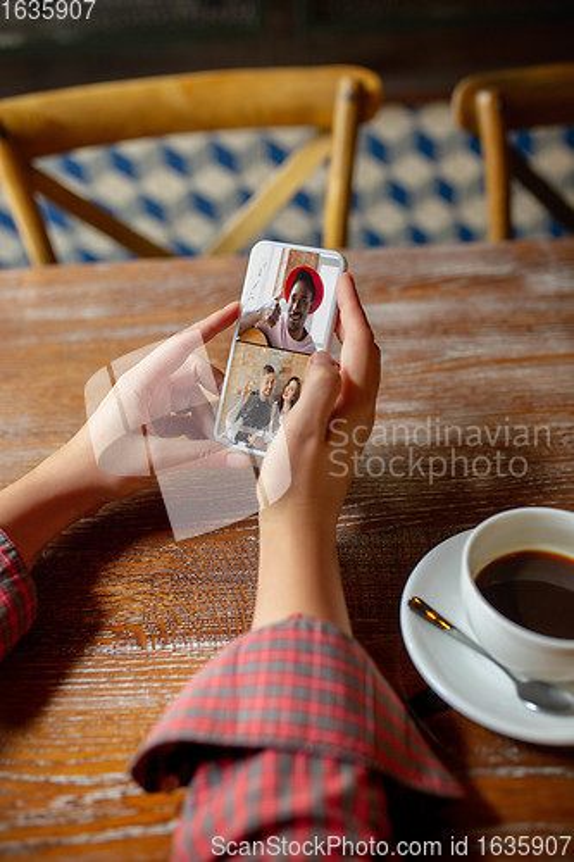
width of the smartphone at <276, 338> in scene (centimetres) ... 6.5
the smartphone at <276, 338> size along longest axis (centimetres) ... 14.6
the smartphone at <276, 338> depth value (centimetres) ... 63.5
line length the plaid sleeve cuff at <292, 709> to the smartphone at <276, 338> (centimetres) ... 27.3
